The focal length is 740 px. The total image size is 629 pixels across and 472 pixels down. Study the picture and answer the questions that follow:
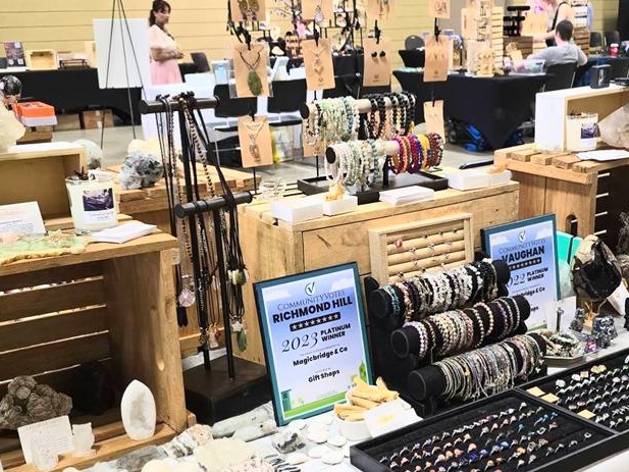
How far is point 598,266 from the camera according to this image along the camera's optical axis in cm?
246

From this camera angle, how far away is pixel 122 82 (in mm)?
5472

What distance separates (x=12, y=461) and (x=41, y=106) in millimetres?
3503

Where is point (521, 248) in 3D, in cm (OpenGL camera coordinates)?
(67, -4, -241)

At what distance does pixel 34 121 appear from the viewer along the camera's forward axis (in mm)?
4654

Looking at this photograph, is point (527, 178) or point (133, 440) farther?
point (527, 178)

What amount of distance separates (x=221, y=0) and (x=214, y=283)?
9.79m

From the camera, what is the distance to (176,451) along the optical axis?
5.87 feet

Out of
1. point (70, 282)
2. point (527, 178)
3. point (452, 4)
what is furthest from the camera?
point (452, 4)

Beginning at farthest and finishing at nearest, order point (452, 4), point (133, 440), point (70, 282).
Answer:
point (452, 4)
point (70, 282)
point (133, 440)

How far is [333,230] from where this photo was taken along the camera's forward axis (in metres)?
2.07

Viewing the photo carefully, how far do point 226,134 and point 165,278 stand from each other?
17.5ft

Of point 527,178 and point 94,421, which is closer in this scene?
point 94,421

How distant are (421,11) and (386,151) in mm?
11292

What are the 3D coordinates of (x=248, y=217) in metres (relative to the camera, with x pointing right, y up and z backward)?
(-0.20, 0.05, -2.21)

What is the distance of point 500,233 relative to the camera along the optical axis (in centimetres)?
236

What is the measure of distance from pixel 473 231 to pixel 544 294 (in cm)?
36

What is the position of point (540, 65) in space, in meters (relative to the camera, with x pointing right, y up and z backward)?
(2.17, 1.63, -7.08)

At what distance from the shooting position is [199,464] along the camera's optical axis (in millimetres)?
1726

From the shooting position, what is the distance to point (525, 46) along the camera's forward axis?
932 centimetres

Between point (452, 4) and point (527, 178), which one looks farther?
point (452, 4)

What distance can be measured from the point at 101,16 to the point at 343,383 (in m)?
9.65

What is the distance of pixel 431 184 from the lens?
235 centimetres
